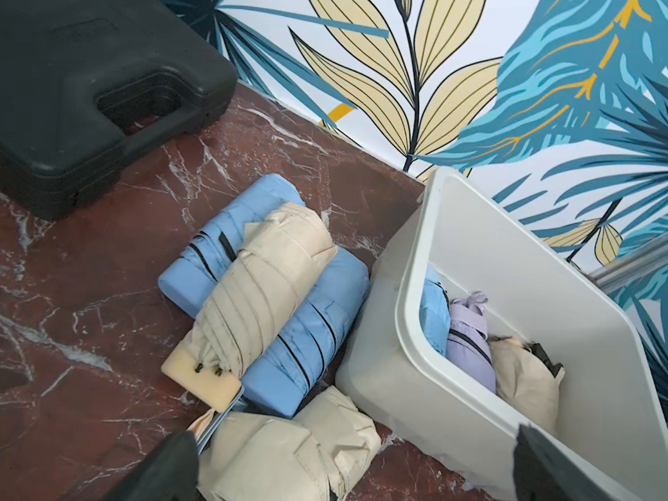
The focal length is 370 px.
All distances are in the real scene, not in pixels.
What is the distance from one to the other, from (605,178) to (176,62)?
0.685 metres

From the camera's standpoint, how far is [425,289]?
39.9 cm

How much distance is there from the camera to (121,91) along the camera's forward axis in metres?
0.328

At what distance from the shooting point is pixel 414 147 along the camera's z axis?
1.984 feet

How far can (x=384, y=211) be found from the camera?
0.528m

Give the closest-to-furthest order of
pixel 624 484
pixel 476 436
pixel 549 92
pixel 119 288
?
pixel 476 436 → pixel 119 288 → pixel 624 484 → pixel 549 92

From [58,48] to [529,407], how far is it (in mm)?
535

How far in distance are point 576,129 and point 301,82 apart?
0.433 metres

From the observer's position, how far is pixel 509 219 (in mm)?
381

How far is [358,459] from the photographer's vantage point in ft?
0.929

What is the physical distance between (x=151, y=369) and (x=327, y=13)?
16.68 inches

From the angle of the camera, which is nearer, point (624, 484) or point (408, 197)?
point (624, 484)

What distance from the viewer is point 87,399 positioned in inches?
10.38

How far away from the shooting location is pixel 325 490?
0.267 meters

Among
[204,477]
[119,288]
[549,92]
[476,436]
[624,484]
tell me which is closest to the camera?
[204,477]

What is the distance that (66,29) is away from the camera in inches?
12.52

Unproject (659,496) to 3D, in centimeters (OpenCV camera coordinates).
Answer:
(27.1, 19.1, 30.7)

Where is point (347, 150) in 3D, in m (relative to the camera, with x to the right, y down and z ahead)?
(0.022, -0.141, 0.553)

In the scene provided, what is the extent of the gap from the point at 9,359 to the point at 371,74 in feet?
1.566

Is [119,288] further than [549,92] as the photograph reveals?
No

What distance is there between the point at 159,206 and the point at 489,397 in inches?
12.42

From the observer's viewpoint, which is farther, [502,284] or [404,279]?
[502,284]

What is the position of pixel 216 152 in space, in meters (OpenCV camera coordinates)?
(-0.131, -0.104, 0.424)
